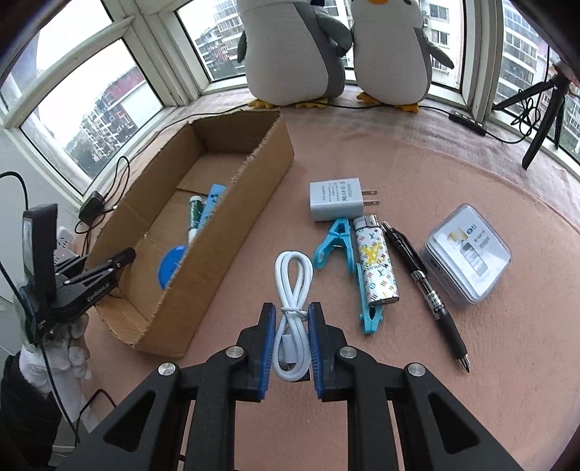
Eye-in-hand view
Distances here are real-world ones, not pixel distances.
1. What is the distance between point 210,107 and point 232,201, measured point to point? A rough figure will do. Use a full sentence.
distance from point 210,107 to point 232,201 is roughly 43 cm
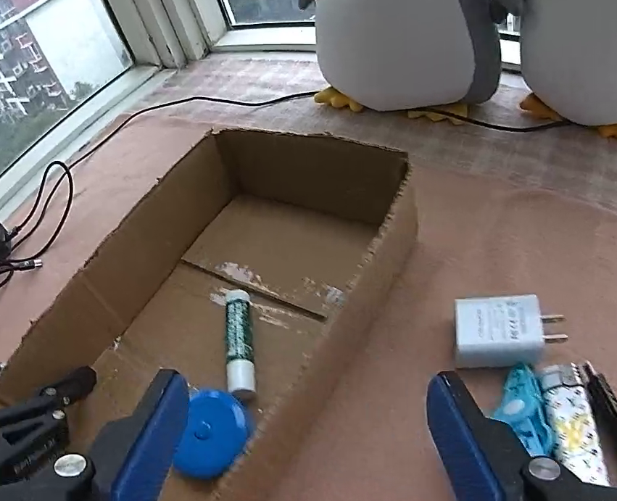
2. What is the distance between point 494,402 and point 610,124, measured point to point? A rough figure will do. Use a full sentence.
distance from point 494,402 to point 610,124 is roughly 27 cm
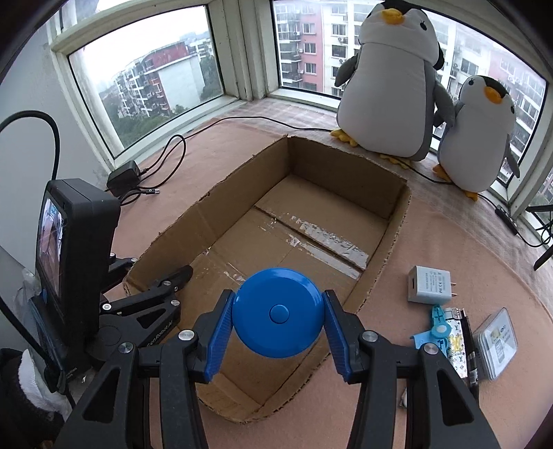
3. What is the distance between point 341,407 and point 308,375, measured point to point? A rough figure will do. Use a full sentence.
distance from point 341,407 to point 308,375 is roughly 8 cm
